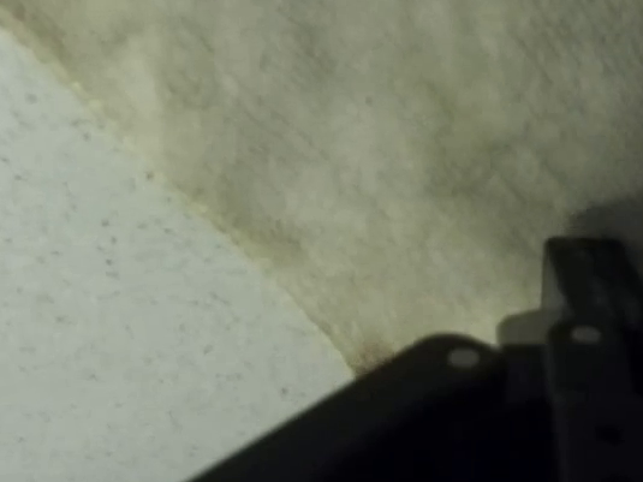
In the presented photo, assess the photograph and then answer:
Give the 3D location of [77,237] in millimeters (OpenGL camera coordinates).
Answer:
(-57, 1, -218)

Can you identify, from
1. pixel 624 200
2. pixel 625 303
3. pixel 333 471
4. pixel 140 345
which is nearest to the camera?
pixel 333 471

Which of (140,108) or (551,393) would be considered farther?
(140,108)

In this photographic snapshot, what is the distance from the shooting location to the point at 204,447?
28.5 centimetres

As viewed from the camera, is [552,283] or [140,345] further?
[140,345]

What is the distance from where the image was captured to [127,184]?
0.649 feet

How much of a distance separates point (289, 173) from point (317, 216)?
0.01m

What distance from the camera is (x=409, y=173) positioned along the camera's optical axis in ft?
0.56

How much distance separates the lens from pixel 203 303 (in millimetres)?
226

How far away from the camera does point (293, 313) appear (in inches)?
8.60

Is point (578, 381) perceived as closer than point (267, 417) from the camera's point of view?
Yes

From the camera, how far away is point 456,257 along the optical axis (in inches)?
7.11

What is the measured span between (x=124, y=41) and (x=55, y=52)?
0.049 ft

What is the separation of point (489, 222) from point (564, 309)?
1.41 inches

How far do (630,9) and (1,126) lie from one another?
132 millimetres

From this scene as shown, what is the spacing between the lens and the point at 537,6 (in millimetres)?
137

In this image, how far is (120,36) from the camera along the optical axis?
0.532ft

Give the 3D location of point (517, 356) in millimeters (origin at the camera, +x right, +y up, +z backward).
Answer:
(29, -17, -129)

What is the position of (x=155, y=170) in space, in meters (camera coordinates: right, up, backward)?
(-0.034, 0.015, -0.185)

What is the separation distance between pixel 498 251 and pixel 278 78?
56 millimetres

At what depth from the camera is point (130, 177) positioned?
19.5cm

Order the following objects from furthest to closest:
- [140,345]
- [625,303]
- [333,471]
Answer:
[140,345]
[625,303]
[333,471]

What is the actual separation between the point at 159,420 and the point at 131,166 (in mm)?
111
